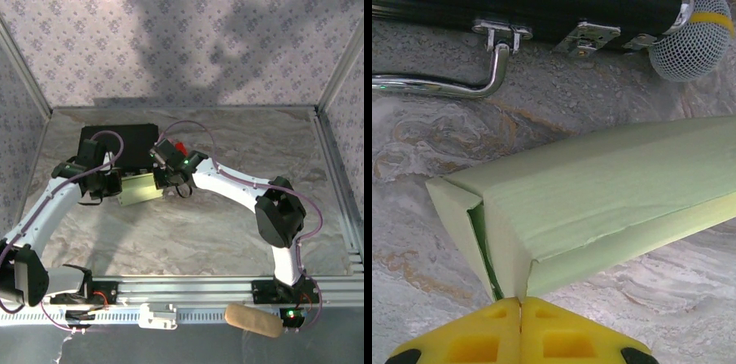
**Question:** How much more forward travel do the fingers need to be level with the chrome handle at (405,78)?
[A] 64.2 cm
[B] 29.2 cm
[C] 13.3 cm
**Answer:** C

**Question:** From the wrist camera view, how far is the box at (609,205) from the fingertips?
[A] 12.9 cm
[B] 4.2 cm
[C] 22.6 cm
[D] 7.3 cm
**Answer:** B

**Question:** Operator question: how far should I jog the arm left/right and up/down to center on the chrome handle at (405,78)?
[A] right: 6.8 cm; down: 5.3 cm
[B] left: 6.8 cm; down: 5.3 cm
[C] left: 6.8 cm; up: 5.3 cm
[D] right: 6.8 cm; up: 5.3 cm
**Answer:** C

